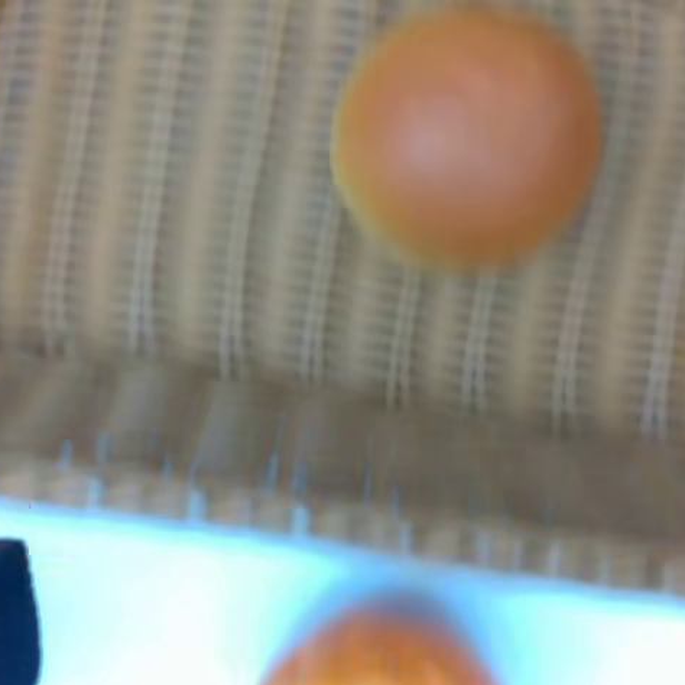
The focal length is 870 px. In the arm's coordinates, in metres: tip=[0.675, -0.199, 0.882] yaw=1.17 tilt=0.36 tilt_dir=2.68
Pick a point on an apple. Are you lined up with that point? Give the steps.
Apple: pixel (468, 133)
Where the gripper would land: (360, 464)
Offset right in the image ≈ 0.026 m
Offset up in the image ≈ 0.079 m
Image right, in the arm's axes = (cos(yaw), sin(yaw)) = (cos(1.17), sin(1.17)) = (0.390, 0.921)
Image up, in the arm's axes = (-sin(yaw), cos(yaw)) = (-0.921, 0.390)
Move = offset right × image right + offset up × image up = 0.026 × (0.390, 0.921) + 0.079 × (-0.921, 0.390) = (-0.063, 0.055) m
New position = tip + move = (0.675, -0.199) + (-0.063, 0.055) = (0.612, -0.144) m
Distance to move = √((-0.063)² + 0.055²) = 0.084 m
Lined up (within 0.02 m)? 0.084 ≥ 0.02, so no
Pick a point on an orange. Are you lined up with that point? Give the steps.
Orange: pixel (375, 664)
Where the gripper would land: (360, 464)
Offset right in the image ≈ 0.003 m
Offset up in the image ≈ -0.054 m
Image right, in the arm's axes = (cos(yaw), sin(yaw)) = (cos(1.17), sin(1.17)) = (0.390, 0.921)
Image up, in the arm's axes = (-sin(yaw), cos(yaw)) = (-0.921, 0.390)
Move = offset right × image right + offset up × image up = 0.003 × (0.390, 0.921) + (-0.054) × (-0.921, 0.390) = (0.051, -0.018) m
New position = tip + move = (0.675, -0.199) + (0.051, -0.018) = (0.726, -0.217) m
Distance to move = √(0.051² + (-0.018)²) = 0.054 m
Lined up (within 0.02 m)? 0.054 ≥ 0.02, so no
